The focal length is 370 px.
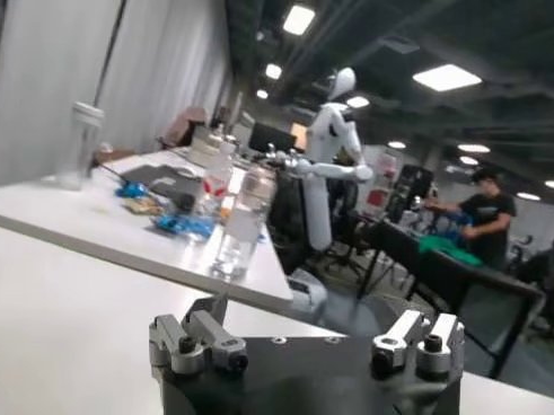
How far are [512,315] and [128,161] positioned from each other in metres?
2.412

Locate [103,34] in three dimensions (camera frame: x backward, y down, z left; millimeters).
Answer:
(-2569, -1196, 1203)

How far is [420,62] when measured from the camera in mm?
6845

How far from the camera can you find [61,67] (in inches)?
86.31

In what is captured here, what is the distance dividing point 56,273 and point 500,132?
338.23 inches

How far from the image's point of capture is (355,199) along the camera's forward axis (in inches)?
161.11

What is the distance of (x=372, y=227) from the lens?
3307 mm

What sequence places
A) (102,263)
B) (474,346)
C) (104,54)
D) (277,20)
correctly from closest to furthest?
(102,263) → (104,54) → (474,346) → (277,20)

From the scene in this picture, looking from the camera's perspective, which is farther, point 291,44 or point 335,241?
point 291,44

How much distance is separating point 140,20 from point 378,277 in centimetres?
333.7

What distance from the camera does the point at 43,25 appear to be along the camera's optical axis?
190.0 centimetres

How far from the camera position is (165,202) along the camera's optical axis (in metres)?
1.029

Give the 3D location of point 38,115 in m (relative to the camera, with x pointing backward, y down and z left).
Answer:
(-2.115, -0.525, 1.363)

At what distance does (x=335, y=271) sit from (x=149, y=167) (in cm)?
287.9

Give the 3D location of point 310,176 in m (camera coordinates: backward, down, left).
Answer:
(-2.231, -0.184, -0.202)

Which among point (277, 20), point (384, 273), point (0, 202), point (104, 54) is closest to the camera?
point (0, 202)

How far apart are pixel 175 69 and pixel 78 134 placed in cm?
448.0

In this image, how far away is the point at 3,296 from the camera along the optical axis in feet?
1.301

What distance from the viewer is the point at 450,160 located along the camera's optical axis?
25.410ft

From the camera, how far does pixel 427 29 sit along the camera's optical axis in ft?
19.128

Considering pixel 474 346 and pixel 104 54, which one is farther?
pixel 474 346

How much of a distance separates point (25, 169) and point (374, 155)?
450.0 cm

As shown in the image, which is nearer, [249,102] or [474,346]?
[474,346]
